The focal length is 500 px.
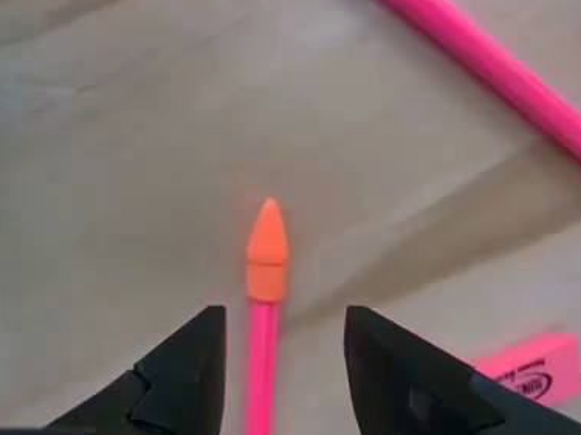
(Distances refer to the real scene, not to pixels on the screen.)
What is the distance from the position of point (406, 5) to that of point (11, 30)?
8.7 centimetres

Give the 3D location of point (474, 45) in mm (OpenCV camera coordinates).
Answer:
(44, -41, 127)

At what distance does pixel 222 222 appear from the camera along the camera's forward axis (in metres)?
0.12

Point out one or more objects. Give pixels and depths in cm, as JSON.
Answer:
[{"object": "pink eraser", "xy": [530, 367], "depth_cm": 15.7}, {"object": "pink pencil", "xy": [264, 318], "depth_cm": 13.1}]

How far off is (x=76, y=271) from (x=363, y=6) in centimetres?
9.3

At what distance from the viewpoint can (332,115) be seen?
12.5 centimetres

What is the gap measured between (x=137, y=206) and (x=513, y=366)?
0.396 feet

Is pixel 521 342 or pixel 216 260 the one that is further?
pixel 521 342

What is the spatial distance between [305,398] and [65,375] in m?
0.07

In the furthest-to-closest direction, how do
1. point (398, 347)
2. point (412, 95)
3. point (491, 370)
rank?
1. point (491, 370)
2. point (412, 95)
3. point (398, 347)

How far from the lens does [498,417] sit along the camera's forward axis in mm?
63

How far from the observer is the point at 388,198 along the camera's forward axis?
0.14m

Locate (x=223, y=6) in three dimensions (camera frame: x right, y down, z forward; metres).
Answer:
(-0.015, -0.046, 0.113)

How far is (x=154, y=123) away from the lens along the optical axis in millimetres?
114

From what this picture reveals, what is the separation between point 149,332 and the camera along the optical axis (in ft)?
0.41

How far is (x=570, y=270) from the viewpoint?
6.17 inches

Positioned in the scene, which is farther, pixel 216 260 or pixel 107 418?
pixel 216 260

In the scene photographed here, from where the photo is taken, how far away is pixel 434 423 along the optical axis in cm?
6.9
